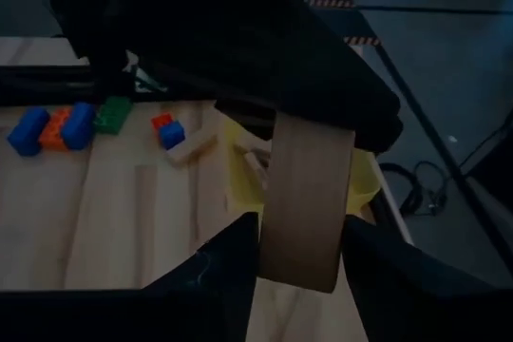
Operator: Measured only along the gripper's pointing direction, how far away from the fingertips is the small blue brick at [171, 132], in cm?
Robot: 33.6
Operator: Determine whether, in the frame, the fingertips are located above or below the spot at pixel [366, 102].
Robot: below
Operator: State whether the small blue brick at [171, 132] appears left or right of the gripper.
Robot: left
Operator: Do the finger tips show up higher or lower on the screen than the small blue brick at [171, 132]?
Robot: lower
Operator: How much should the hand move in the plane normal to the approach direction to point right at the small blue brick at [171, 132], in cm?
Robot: 15.5 to the left and 4.6 down
